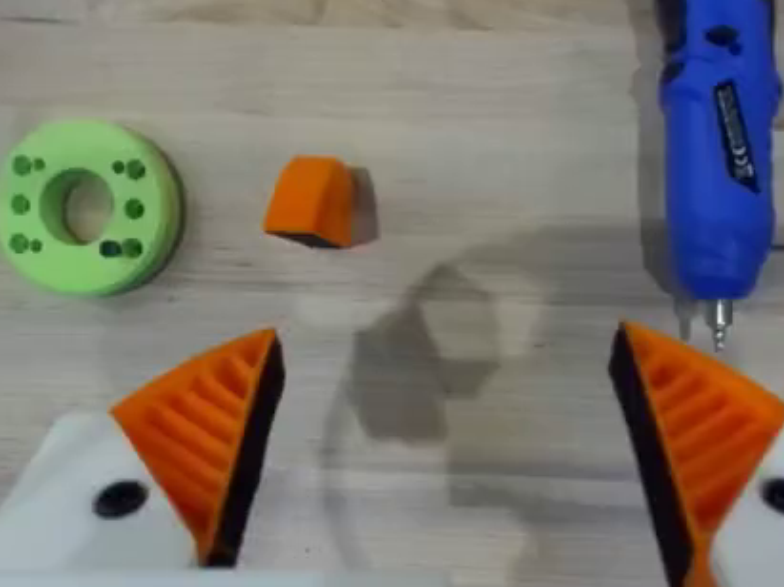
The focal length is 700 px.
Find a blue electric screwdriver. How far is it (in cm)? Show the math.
Pixel: (722, 90)
Opposite edges: (667, 165), (770, 161)
Size in pixels = √((770 − 667)² + (165 − 161)²) = 103 px
True size ≈ 4.4 cm
Depth = focal length × true size / size in pixels = 700 × 4.4 / 103 = 29.9 cm
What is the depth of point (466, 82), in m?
0.35
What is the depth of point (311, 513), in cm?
36.2
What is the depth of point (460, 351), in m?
0.36
